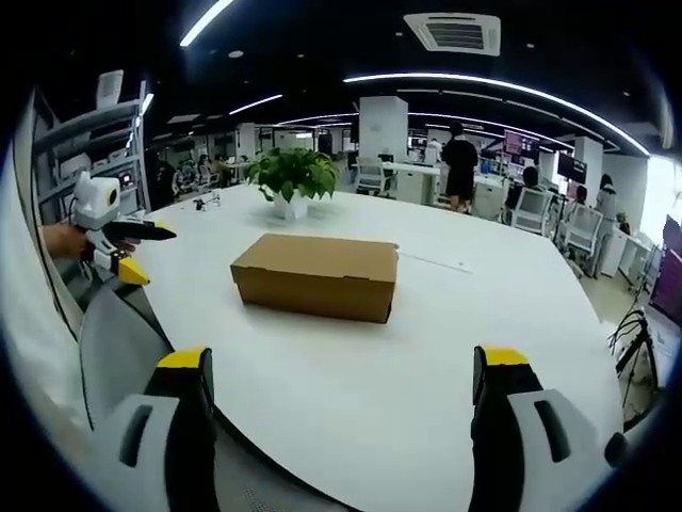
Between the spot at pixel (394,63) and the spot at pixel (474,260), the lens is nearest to the spot at pixel (474,260).
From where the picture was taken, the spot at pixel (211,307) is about forty-one centimetres away.
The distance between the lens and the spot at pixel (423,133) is five hundred fifty-one centimetres.
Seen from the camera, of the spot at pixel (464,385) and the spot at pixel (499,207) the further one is the spot at pixel (499,207).
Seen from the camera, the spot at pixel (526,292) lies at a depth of forty-three centimetres.
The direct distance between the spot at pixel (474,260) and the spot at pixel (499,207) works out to two hundred sixty-five centimetres.
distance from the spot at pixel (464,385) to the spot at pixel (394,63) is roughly four hundred fifty-three centimetres
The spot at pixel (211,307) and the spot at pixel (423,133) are six hundred seventy-three centimetres apart.
